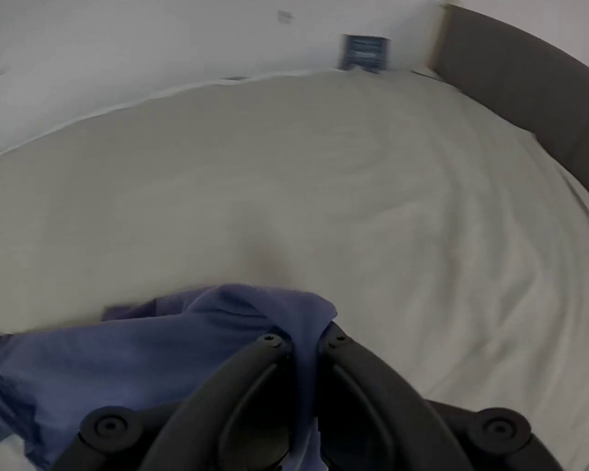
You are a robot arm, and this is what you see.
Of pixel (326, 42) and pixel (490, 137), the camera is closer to pixel (490, 137).
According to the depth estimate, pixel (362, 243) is 30 cm from the camera.
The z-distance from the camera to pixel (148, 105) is 50 cm.
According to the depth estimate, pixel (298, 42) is 62 cm from the camera.
